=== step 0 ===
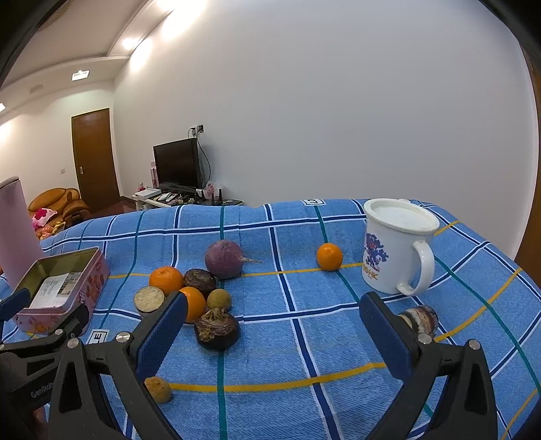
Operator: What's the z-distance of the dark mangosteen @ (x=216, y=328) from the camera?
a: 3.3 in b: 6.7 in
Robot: b
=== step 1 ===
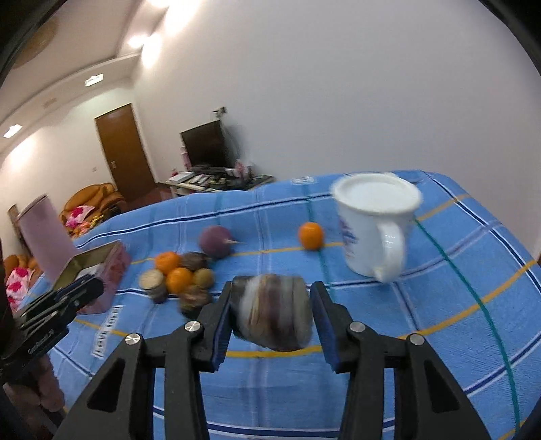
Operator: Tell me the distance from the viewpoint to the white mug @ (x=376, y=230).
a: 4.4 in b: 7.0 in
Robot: b
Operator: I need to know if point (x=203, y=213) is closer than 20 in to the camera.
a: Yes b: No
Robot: a
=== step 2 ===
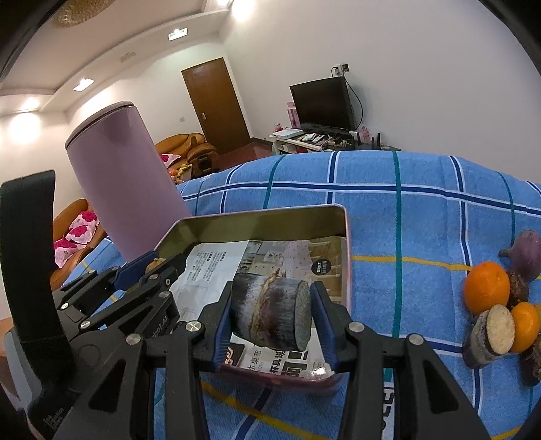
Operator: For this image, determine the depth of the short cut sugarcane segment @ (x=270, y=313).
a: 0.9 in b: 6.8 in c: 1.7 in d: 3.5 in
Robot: d
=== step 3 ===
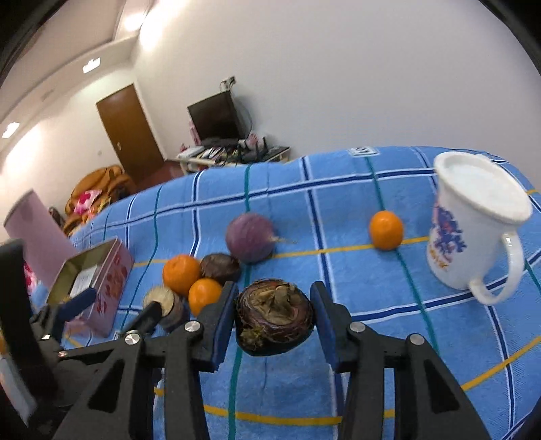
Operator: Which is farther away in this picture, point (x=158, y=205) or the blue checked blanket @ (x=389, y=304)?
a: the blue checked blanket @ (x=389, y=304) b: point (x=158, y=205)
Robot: b
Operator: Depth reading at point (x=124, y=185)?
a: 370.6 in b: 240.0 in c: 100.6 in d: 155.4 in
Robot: c
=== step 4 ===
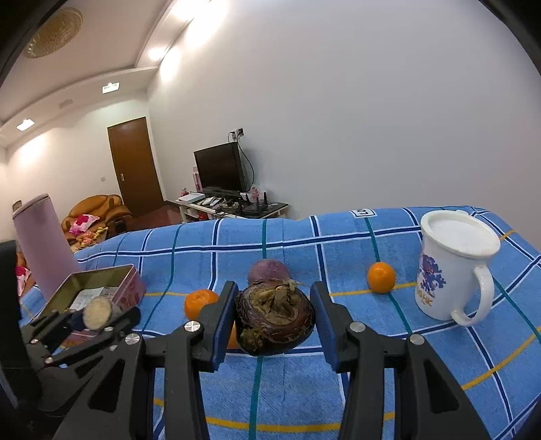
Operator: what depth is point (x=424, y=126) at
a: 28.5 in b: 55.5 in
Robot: a
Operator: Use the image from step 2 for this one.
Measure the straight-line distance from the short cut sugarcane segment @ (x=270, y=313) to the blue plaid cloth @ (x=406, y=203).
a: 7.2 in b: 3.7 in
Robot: a
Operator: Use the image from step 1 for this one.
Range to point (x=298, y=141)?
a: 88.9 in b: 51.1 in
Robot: b
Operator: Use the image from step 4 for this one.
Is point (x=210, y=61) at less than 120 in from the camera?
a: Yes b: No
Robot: a
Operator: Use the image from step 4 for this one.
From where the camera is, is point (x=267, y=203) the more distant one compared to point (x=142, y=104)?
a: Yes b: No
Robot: b
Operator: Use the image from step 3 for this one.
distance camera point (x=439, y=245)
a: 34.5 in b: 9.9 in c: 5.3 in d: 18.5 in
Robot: c
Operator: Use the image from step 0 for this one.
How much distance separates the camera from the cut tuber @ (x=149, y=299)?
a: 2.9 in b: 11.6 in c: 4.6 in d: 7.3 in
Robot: d
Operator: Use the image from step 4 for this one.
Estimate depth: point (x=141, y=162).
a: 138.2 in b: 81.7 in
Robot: a
